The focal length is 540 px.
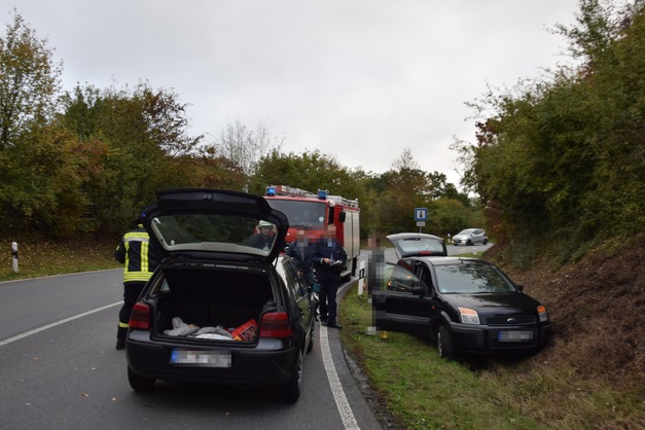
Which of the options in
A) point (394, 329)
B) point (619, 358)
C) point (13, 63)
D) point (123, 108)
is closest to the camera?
point (619, 358)

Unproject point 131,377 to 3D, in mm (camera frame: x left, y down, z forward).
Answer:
(1893, 1603, 5335)

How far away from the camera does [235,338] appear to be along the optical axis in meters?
5.31

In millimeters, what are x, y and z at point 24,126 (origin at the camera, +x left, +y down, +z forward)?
(11513, -3435, 20689)

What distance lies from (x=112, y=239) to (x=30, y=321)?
68.5 feet

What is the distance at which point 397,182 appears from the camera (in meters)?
55.7

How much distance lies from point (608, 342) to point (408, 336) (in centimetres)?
355

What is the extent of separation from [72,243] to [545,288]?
2137 cm

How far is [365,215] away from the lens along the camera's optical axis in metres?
53.8

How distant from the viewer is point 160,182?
30.5 m

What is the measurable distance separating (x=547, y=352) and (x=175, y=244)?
17.7ft

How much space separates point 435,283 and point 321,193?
739cm

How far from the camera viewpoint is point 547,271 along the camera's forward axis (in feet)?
43.8

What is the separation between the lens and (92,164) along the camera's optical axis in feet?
82.4

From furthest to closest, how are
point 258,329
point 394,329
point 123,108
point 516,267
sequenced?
point 123,108, point 516,267, point 394,329, point 258,329

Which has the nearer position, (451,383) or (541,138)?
(451,383)

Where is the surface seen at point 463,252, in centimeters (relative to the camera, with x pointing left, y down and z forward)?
(-893, 238, 3402)

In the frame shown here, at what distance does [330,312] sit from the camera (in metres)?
9.55

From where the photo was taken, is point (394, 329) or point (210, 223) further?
point (394, 329)

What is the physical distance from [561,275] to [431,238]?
198 inches

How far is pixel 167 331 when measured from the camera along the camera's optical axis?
18.1 ft

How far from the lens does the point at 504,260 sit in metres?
18.2

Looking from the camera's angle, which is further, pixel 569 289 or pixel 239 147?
pixel 239 147
